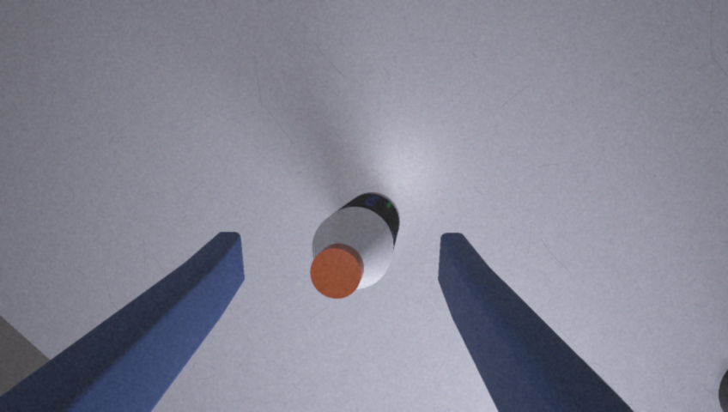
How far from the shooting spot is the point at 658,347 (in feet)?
1.281

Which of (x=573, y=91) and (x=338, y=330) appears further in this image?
(x=338, y=330)

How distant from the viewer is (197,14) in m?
0.407

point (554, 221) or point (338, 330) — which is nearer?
point (554, 221)

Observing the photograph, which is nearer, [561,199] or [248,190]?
[561,199]

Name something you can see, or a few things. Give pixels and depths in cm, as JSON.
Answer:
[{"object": "bottle", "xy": [354, 240], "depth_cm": 25.4}]

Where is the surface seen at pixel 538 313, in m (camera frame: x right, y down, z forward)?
(0.175, 0.108, 0.402)

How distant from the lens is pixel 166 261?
0.450 meters

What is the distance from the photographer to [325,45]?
395 millimetres

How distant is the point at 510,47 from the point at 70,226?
50.9 centimetres

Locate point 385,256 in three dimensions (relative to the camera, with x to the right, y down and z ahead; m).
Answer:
(0.015, 0.034, 0.275)

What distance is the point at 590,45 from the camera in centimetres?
36.3

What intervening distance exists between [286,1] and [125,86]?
0.196 m

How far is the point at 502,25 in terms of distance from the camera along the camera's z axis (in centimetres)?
37.1

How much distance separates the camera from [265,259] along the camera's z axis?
0.433m

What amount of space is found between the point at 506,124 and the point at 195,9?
331mm

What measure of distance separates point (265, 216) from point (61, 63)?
0.279 metres

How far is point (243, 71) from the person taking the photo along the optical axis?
1.342ft
